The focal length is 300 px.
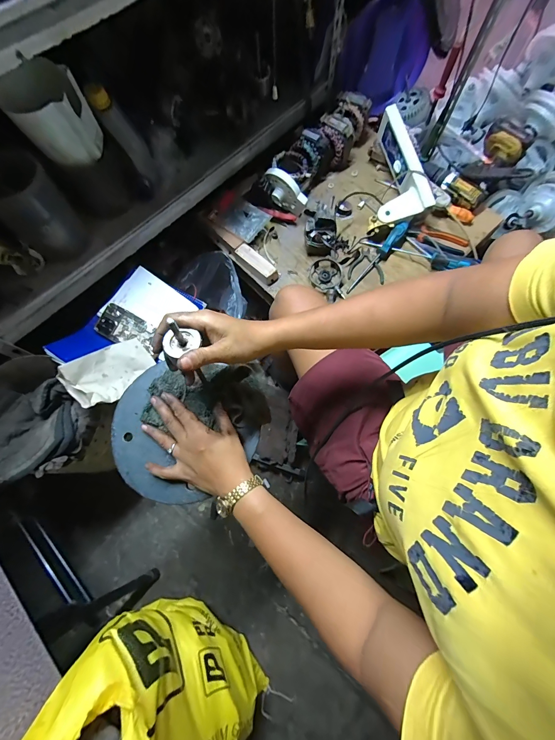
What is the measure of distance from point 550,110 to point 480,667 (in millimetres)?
1318

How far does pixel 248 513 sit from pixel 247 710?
0.624 metres

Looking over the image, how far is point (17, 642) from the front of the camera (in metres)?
0.534

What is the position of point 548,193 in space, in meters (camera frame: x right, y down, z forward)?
(0.777, -0.505, 0.873)

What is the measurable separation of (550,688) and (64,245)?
36.54 inches

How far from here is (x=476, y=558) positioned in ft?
0.613

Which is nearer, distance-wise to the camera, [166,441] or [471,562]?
[471,562]

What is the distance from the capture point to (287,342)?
363mm

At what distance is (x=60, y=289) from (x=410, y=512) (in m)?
0.842

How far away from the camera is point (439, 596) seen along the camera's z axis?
0.648 ft

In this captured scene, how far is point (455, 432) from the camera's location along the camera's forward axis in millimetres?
241

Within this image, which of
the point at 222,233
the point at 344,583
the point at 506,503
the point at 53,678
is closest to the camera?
the point at 506,503

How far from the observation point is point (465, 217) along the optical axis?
34.01 inches

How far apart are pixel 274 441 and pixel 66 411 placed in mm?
551

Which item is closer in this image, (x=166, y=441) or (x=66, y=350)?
(x=166, y=441)

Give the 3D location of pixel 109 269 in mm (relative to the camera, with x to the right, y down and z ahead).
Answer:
(-425, -254, 771)

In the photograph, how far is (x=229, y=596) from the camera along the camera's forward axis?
0.878 meters

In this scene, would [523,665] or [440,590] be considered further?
[440,590]

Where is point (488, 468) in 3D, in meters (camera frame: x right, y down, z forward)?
(0.144, 0.067, 0.207)

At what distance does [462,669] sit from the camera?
0.173 metres

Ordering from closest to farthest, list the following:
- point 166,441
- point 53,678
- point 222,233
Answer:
point 166,441 → point 53,678 → point 222,233

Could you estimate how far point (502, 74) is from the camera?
0.884 m

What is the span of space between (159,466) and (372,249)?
2.503 feet
